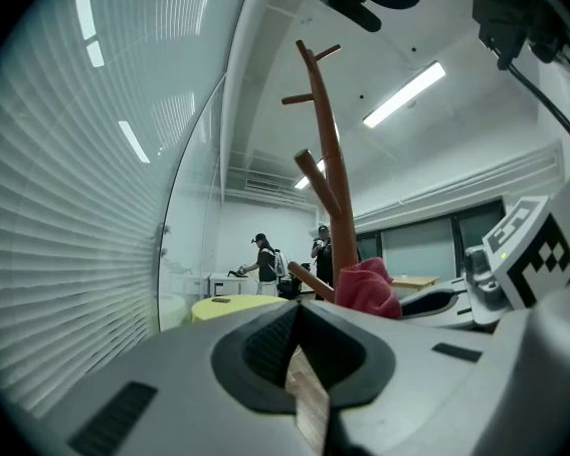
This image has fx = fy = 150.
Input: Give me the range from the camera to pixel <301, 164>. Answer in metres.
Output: About 0.14 meters
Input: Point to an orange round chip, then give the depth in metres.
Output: This image doesn't seem to have an orange round chip in it.
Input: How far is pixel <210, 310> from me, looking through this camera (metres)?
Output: About 0.90 meters
